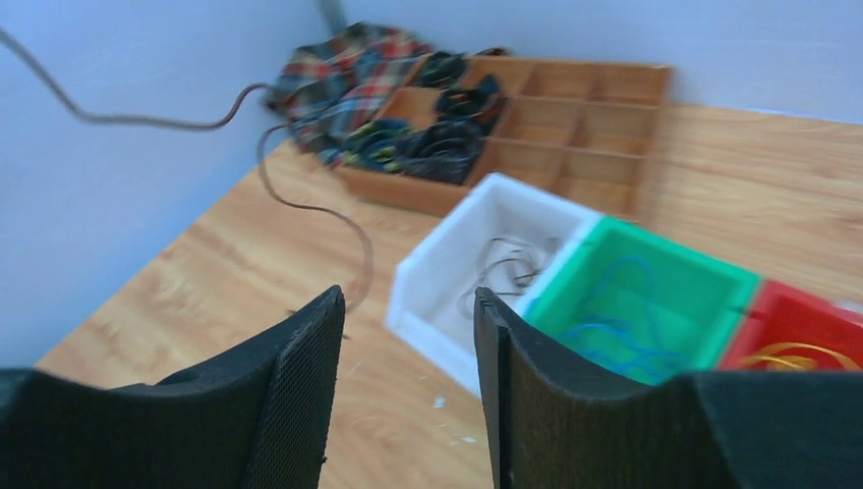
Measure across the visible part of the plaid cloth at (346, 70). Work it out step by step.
True size ~ 24.2 cm
Edges: (293, 137), (382, 27)
Size in the image = sqrt((382 - 293)**2 + (137 - 27)**2) = 141 px
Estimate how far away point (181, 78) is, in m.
0.625
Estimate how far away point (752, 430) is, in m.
0.031
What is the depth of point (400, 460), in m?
0.363
